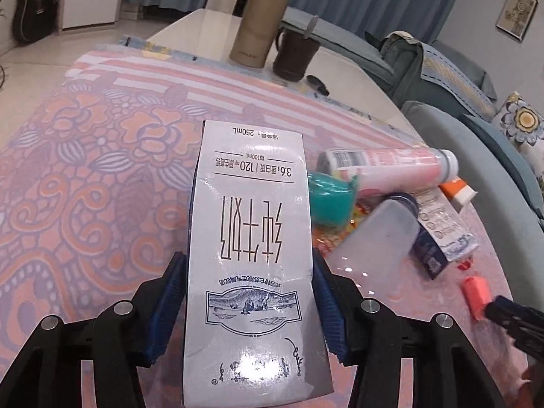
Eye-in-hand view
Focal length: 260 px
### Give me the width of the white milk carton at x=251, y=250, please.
about 5.4 centimeters

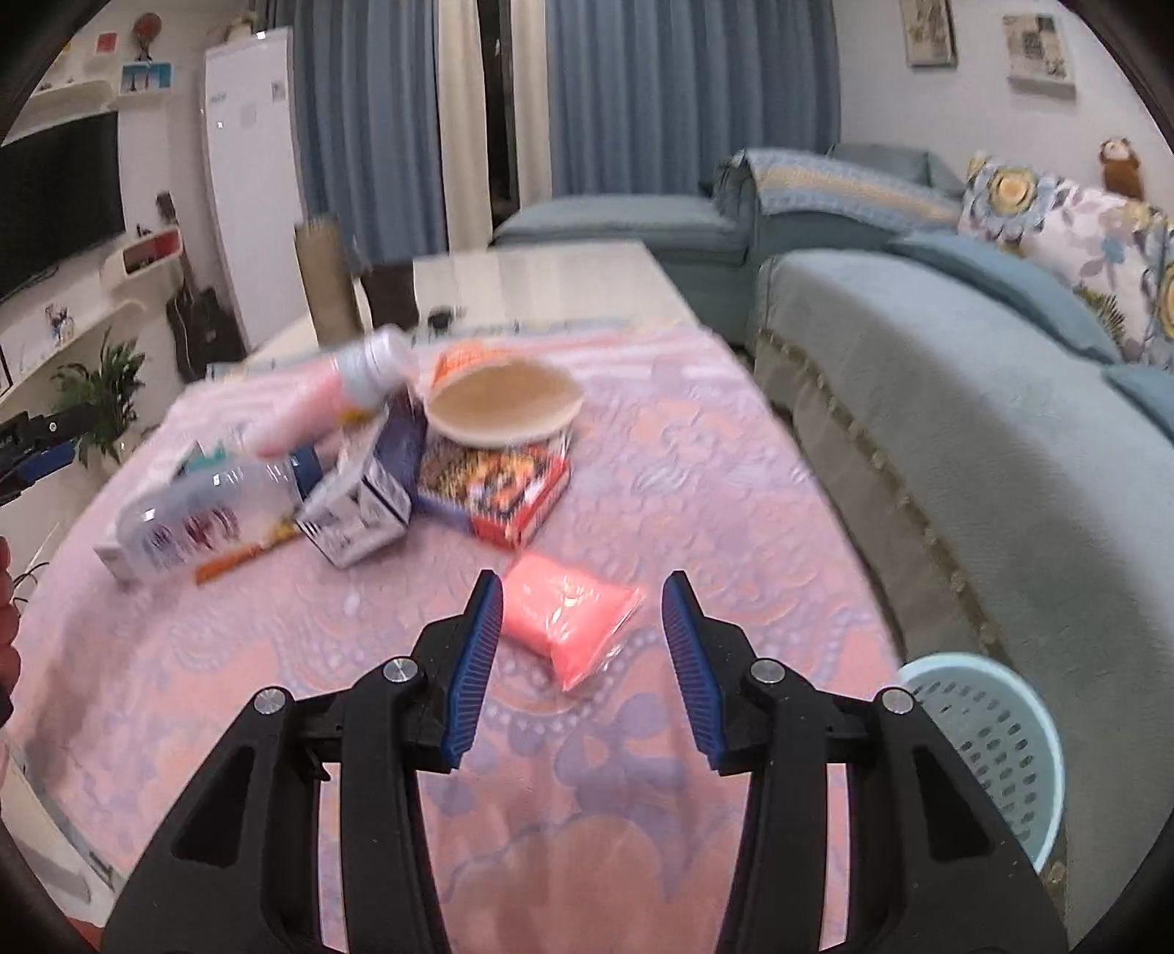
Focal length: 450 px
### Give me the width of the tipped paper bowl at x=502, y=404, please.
about 5.1 centimeters

